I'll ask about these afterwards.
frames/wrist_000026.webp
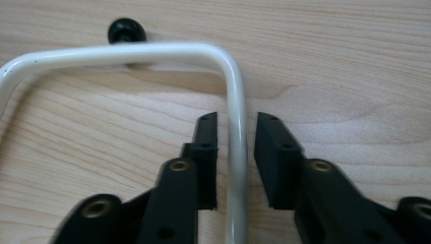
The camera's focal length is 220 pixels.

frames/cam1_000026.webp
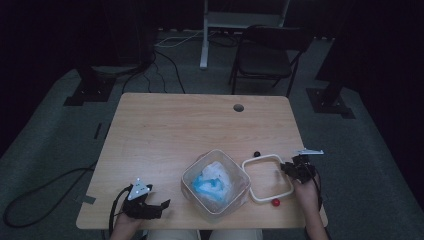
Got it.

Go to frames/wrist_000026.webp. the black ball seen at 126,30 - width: 1.4 cm
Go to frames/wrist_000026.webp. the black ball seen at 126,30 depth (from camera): 13.3 cm
